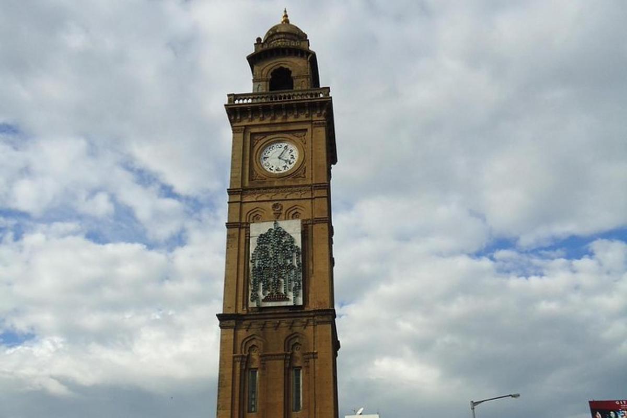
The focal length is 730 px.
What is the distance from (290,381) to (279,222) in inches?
359

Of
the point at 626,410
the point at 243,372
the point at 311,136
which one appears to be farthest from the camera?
the point at 626,410

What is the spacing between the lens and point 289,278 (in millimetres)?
40125

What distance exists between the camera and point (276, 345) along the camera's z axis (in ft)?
127

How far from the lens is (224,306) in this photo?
1570 inches

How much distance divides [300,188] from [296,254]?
4643mm

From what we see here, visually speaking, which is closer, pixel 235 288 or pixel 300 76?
pixel 235 288

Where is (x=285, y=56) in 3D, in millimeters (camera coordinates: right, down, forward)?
(-1946, -10410, 49812)

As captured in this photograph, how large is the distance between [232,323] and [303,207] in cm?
809

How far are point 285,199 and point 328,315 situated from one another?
7797 mm

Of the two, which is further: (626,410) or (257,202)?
(626,410)

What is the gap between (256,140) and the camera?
150 feet

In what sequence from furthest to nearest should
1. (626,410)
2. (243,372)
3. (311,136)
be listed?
(626,410), (311,136), (243,372)

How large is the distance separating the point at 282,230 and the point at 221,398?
9939mm

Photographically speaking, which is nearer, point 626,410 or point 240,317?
point 240,317

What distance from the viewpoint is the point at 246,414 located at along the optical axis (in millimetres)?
37219

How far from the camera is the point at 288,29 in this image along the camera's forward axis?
170 feet

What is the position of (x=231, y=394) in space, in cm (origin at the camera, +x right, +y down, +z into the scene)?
(-420, 951, 3741)

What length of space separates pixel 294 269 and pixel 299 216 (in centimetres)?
361

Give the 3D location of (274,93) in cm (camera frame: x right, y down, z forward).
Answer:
(-249, -740, 4659)

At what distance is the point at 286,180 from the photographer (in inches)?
1725

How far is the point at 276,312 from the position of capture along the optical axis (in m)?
39.4

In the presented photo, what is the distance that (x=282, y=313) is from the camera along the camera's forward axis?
3931 centimetres
